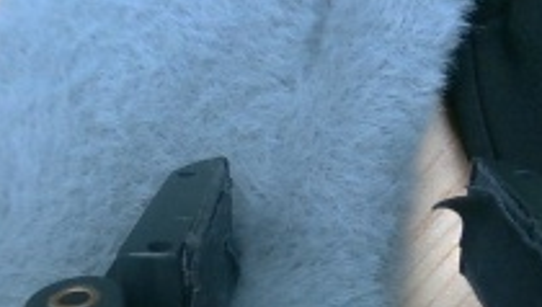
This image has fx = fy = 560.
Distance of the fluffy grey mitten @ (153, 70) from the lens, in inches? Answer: I'd say 5.1 inches.
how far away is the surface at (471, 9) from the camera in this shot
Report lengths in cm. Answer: Roughly 12.5 centimetres from the viewpoint.
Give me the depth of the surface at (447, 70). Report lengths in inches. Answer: Looks like 4.9 inches.
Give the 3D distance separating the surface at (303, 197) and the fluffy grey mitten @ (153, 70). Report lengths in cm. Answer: I get 4.6 centimetres.
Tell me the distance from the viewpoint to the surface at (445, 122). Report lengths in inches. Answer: Close to 5.1 inches.
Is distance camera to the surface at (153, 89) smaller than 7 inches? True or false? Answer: True.
